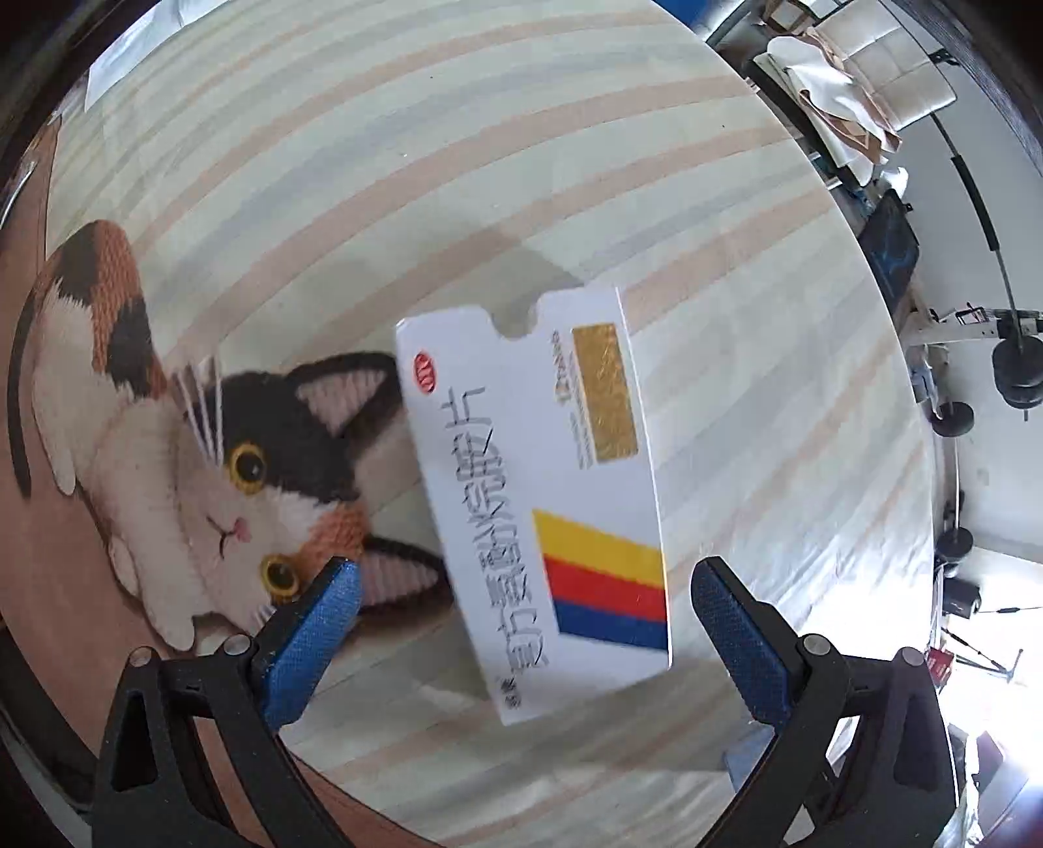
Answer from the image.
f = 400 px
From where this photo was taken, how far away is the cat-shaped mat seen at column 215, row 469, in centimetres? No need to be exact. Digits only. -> 11
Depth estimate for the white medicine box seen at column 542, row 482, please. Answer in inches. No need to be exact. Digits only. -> 5
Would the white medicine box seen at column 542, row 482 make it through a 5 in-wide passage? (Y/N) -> Y
